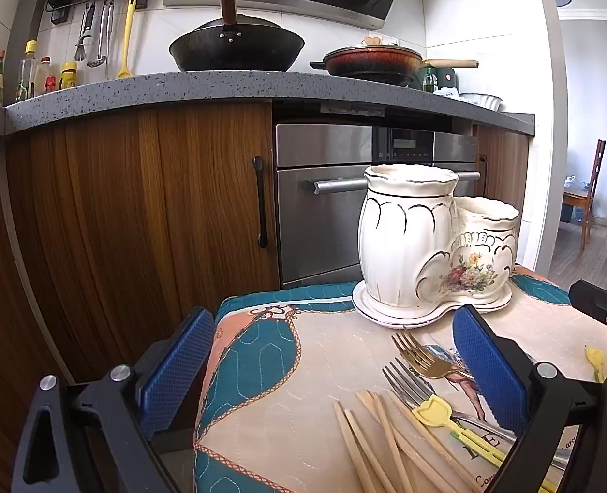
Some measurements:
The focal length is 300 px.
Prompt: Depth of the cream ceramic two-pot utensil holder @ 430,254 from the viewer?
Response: The cream ceramic two-pot utensil holder @ 430,254 sits 22.7 centimetres from the camera.

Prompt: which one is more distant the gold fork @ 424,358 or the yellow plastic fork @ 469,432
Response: From the camera's viewpoint, the farther of the gold fork @ 424,358 and the yellow plastic fork @ 469,432 is the gold fork.

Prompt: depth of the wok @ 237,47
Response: The z-distance from the camera to the wok @ 237,47 is 53.5 centimetres.

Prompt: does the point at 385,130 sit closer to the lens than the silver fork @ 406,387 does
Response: No

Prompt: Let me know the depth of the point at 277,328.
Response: The depth of the point at 277,328 is 28.1 centimetres.

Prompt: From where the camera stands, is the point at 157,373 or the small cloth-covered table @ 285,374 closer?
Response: Of the point at 157,373 and the small cloth-covered table @ 285,374, nearest the camera position is the point at 157,373.

